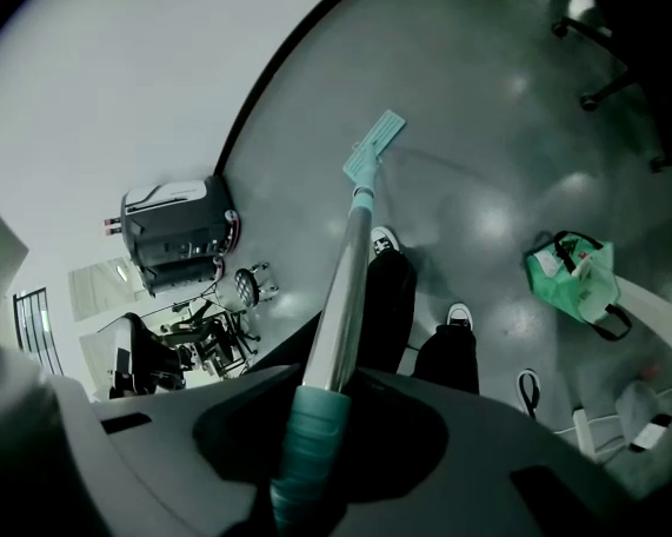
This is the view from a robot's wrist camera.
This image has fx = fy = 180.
Depth of pixel (272, 133) minus depth of pixel (339, 125), in feet?
Behind pixel (339, 125), at a greater camera distance, sits pixel (272, 133), by 0.9 feet.
Pixel (319, 173) and pixel (258, 276): distance, in feet?
Measured point to point, pixel (319, 173) and pixel (258, 276) are 3.5 feet apart.
Depth to pixel (200, 335), please. (in feet)
In this image, the depth of pixel (200, 335) is roughly 5.3 feet.
